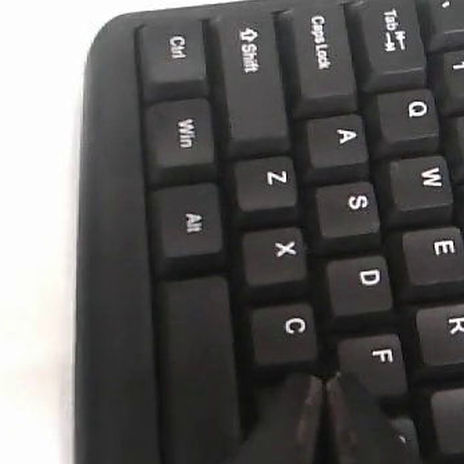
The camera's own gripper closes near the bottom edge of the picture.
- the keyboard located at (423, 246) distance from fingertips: 6.0 cm
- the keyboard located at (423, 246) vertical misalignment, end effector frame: 2.4 cm up
